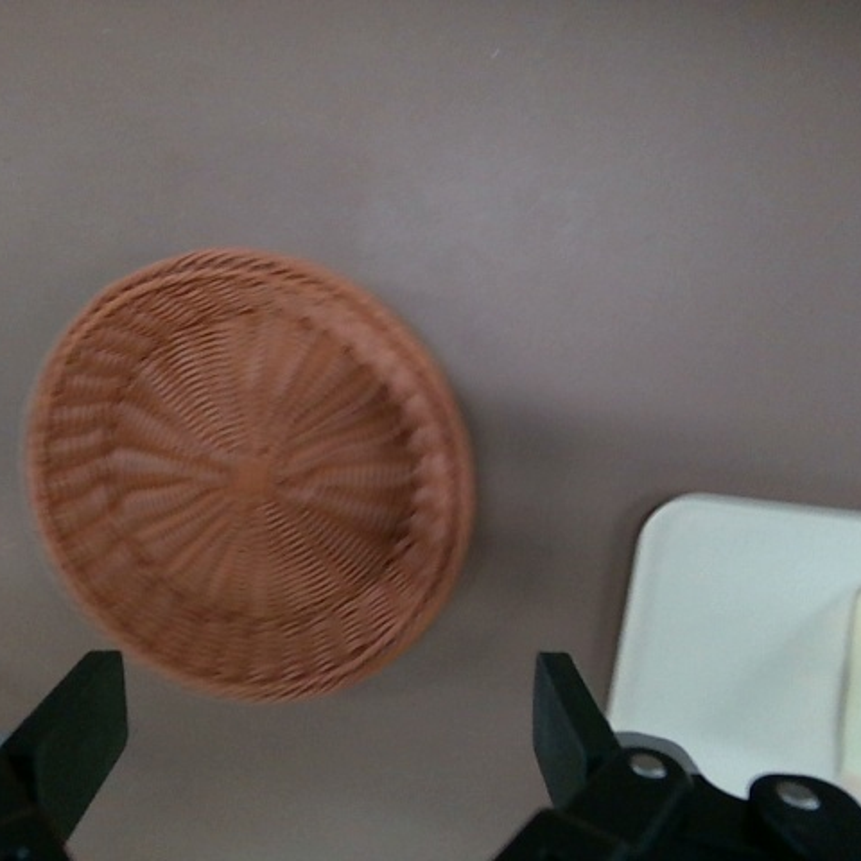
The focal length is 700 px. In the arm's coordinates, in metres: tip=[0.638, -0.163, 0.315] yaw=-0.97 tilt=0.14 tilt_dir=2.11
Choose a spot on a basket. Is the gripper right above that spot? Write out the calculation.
Basket: pixel (252, 474)
Going straight down, the gripper lands at: (429, 453)
Offset right in the image ≈ -0.123 m
Offset up in the image ≈ -0.021 m
Image right, in the arm's axes = (cos(yaw), sin(yaw)) = (cos(-0.97), sin(-0.97)) = (0.565, -0.825)
Image up, in the arm's axes = (-sin(yaw), cos(yaw)) = (0.825, 0.565)
Move = offset right × image right + offset up × image up = -0.123 × (0.565, -0.825) + (-0.021) × (0.825, 0.565) = (-0.087, 0.090) m
Target = tip + move = (0.638, -0.163) + (-0.087, 0.090) = (0.551, -0.073) m
Length of the move = √((-0.087)² + 0.090²) = 0.125 m
Lined up (within 0.02 m)? 0.125 ≥ 0.02, so no
